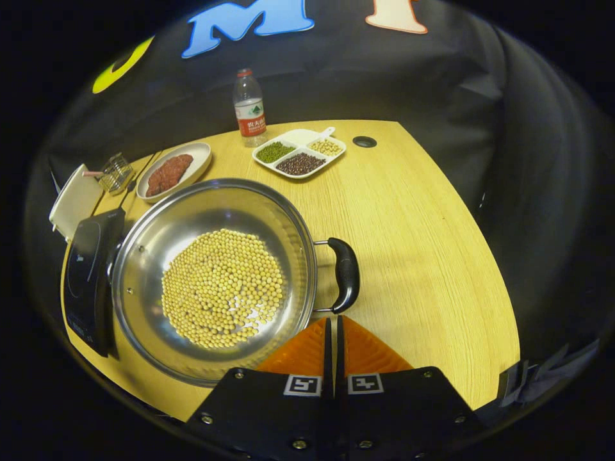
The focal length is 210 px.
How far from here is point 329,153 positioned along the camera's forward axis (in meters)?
0.375

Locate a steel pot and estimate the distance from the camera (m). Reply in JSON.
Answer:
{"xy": [175, 218], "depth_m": 0.252}

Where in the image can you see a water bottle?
(249,109)

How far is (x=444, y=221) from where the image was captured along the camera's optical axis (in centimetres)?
26.7

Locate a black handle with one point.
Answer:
[345,275]

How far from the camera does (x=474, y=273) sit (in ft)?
0.687

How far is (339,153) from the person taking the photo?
14.28 inches

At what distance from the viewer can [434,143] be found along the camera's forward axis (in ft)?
1.637

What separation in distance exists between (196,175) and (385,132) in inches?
18.10

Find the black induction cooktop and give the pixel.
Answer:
(87, 275)

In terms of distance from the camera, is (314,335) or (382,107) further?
(382,107)

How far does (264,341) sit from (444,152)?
705 mm

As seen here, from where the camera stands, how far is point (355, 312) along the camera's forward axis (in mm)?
206

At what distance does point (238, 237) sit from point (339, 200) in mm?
160

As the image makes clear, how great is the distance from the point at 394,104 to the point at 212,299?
2.115 ft

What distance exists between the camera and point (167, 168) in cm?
38.0

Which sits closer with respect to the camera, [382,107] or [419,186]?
[419,186]

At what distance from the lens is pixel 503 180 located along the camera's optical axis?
1.259 ft

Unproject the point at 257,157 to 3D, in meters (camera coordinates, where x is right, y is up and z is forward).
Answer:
(-0.105, 0.168, 0.388)

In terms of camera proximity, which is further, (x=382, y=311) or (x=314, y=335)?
(x=382, y=311)

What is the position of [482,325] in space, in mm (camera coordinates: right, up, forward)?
(218, -138, 162)
